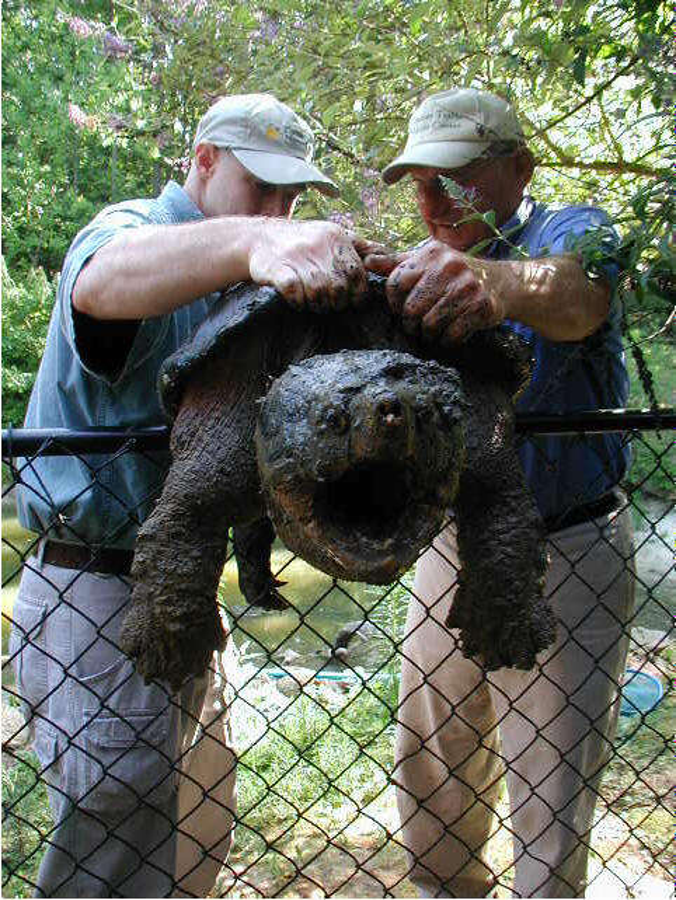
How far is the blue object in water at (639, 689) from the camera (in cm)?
388.9
